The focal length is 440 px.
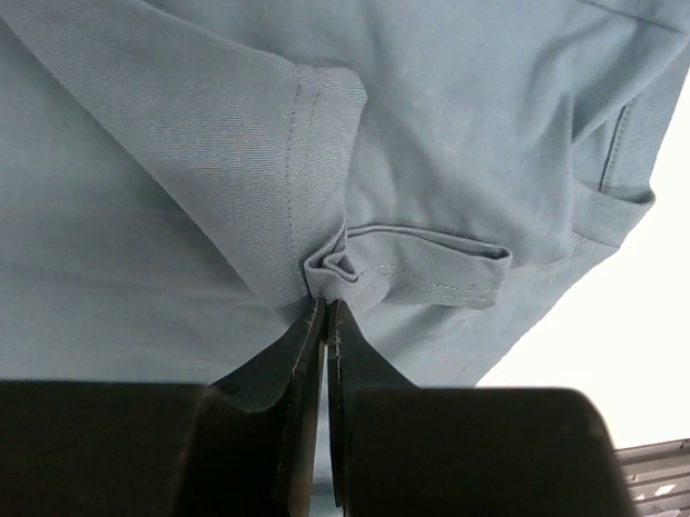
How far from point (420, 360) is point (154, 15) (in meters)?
0.172

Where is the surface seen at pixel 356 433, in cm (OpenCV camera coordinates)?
(0.1, 1.3, 3.3)

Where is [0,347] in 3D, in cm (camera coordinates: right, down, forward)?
(-12.7, 3.3, 15.9)

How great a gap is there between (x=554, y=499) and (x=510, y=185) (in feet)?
0.486

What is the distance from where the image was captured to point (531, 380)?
0.843 ft

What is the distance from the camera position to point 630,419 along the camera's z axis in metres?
0.313

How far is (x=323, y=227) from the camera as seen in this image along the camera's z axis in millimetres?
149

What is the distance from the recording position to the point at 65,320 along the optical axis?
161 millimetres

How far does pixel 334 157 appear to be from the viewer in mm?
141

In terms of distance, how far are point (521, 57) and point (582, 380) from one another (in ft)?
0.692

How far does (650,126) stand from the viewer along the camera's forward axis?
0.620 feet

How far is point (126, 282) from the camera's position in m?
0.161

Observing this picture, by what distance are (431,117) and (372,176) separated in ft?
0.097

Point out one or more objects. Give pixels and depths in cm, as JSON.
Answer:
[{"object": "teal shirt", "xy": [335, 268], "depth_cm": 15.5}]

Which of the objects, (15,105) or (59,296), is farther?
(59,296)

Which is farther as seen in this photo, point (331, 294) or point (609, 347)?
point (609, 347)

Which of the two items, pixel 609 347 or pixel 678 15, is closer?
pixel 678 15

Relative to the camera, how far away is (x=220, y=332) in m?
0.182
